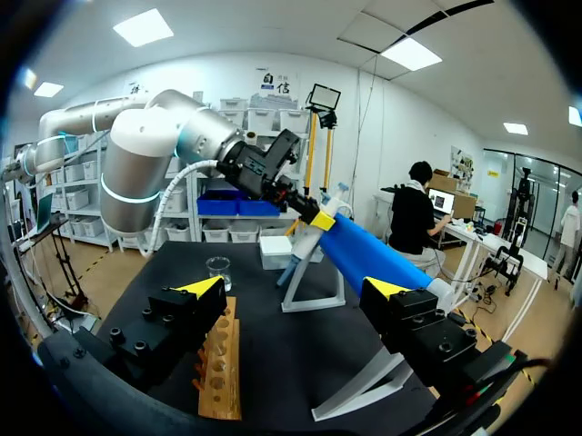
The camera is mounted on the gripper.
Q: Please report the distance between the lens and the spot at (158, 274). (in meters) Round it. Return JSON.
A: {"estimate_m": 0.48}
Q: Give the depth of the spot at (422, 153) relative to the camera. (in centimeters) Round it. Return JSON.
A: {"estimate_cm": 273}
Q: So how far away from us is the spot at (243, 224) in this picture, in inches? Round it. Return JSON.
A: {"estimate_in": 86}
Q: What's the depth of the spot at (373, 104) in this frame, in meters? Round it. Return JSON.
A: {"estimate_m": 2.35}
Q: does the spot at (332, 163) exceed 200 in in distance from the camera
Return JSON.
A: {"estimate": false}
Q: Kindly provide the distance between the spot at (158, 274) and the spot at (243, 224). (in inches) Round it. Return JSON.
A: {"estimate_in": 67}
